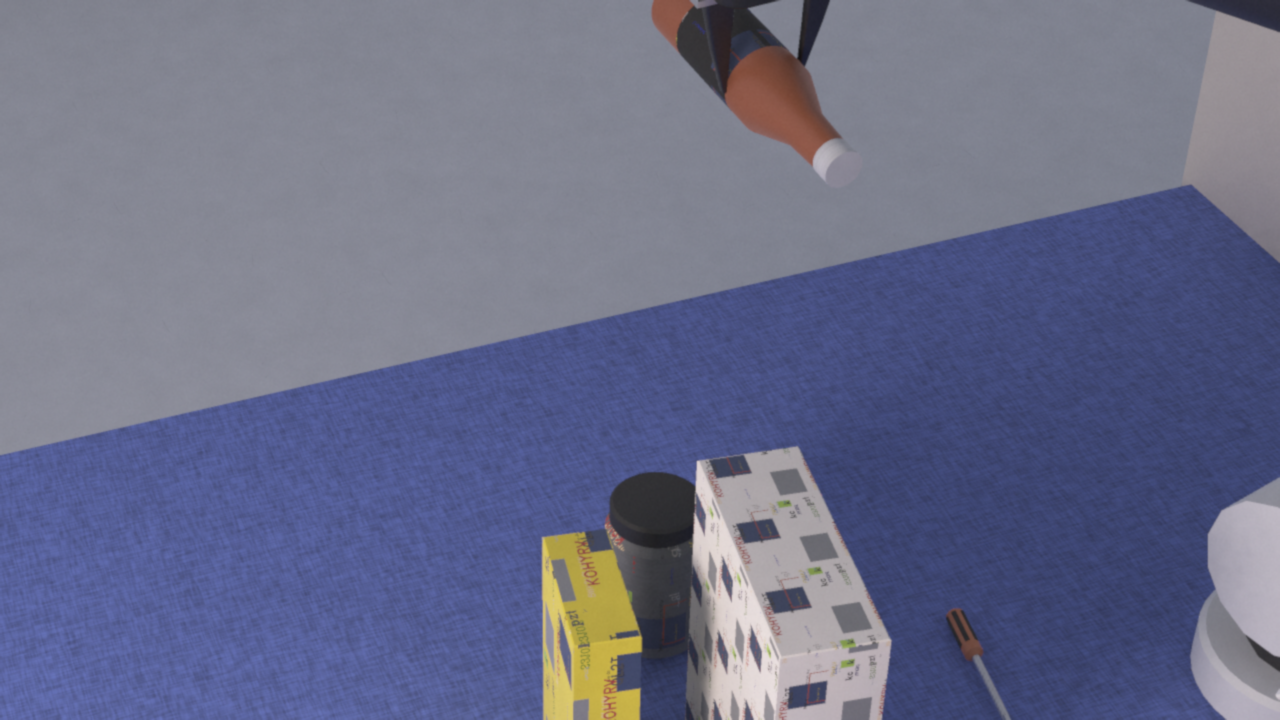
Query: Of the screwdriver at (973, 653) and the spot at pixel (1109, 272), which sits deeper in the scene?
Result: the spot at pixel (1109, 272)
Query: Depth to the spot at pixel (11, 383), please. [metres]
Result: approx. 2.9 metres
Query: the depth at the spot at pixel (852, 547)? [metres]
Result: approx. 1.5 metres
Query: I'd like to know the distance between the jar at (655, 556) and the bottle at (762, 87). [metres]
Result: approx. 0.4 metres
Query: Is the jar at (655, 556) less than 3 metres away from where the picture was taken? Yes or no?
Result: yes
Query: Please identify which of the spot at pixel (564, 650) and the bottle at (762, 87) is nearest the camera.
Result: the spot at pixel (564, 650)
Query: Can you tell if the spot at pixel (643, 179) is closer to the camera than the spot at pixel (1229, 697)? Yes or no?
Result: no
Query: For this image, determine the depth of the spot at pixel (1254, 626). [metres]
Result: approx. 1.3 metres
